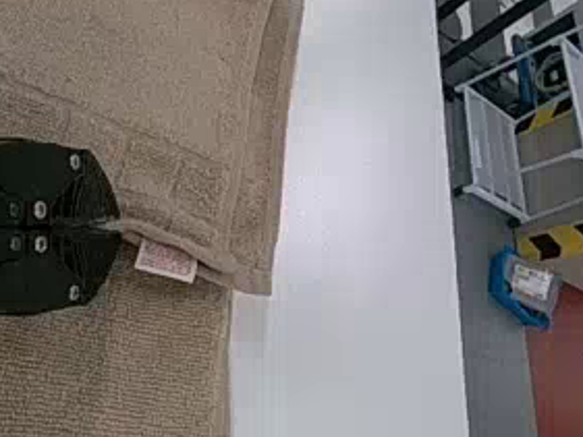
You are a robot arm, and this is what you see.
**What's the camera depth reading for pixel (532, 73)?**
Somewhere near 91.2 inches.

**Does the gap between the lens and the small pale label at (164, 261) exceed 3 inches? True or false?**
True

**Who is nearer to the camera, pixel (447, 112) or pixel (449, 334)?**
I'd say pixel (449, 334).

